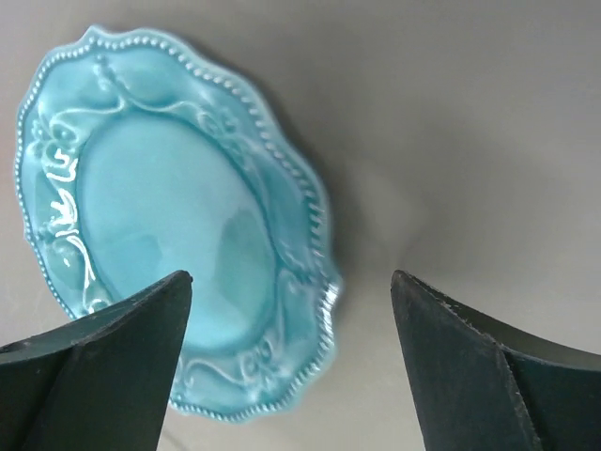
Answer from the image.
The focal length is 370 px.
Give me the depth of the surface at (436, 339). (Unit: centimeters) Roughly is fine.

about 10 centimeters

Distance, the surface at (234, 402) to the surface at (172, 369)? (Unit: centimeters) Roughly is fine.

about 9 centimeters

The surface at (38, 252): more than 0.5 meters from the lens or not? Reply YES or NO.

NO

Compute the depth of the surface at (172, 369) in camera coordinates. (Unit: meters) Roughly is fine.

about 0.13 meters

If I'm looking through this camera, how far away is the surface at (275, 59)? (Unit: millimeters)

about 146 millimeters

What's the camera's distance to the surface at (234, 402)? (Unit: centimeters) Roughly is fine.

about 20 centimeters

